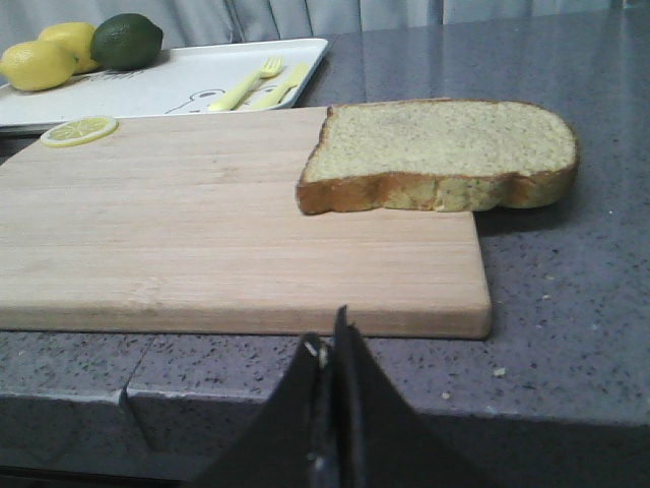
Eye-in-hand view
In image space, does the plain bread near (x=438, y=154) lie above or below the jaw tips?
In the 2D image, the plain bread near (x=438, y=154) is above the jaw tips.
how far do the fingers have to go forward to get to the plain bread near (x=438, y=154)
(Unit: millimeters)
About 158 mm along the axis.
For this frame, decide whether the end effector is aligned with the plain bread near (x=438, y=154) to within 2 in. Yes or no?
No.
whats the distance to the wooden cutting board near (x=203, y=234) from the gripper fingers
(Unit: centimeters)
15.1 cm.
